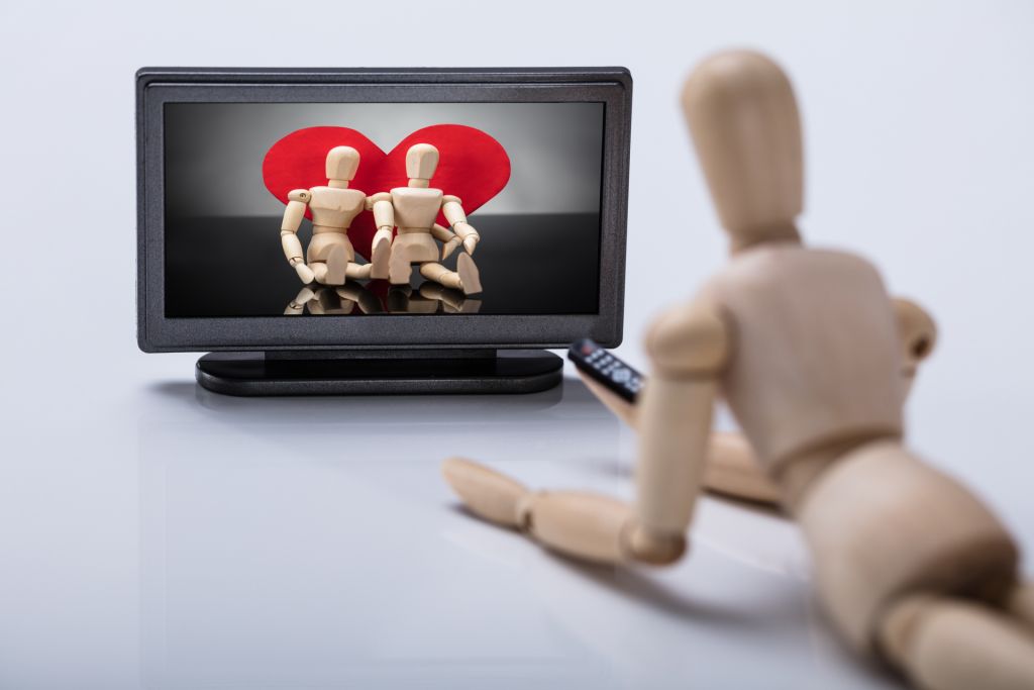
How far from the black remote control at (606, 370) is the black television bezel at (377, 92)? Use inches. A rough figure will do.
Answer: Best guess: 4 in.
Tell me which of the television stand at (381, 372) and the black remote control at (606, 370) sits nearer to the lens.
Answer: The black remote control sits closer.
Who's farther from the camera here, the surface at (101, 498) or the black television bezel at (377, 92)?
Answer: The black television bezel at (377, 92) is farther.
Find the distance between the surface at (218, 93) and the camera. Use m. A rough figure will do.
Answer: Around 0.40 m.
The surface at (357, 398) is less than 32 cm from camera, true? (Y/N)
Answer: N
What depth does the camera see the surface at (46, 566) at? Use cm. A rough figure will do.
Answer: I'd say 32 cm.
